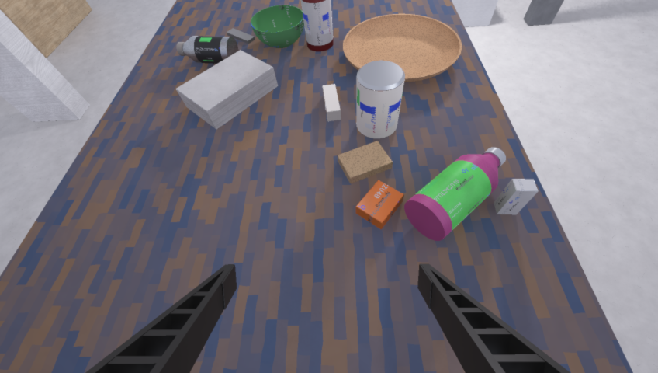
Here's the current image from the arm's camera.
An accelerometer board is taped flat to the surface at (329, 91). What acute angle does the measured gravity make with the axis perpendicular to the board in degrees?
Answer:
0
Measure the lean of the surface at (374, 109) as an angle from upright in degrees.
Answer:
0
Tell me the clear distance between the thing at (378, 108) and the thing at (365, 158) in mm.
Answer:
16
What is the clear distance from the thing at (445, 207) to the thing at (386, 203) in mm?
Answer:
13
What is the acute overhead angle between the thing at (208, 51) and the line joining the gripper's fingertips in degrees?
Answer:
11
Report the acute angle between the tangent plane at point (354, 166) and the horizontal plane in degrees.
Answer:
0
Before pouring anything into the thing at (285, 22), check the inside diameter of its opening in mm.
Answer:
122
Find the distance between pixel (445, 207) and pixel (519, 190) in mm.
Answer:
99
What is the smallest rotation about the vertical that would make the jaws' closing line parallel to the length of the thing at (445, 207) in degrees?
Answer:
39
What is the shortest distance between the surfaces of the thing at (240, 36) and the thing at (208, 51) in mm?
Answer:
52
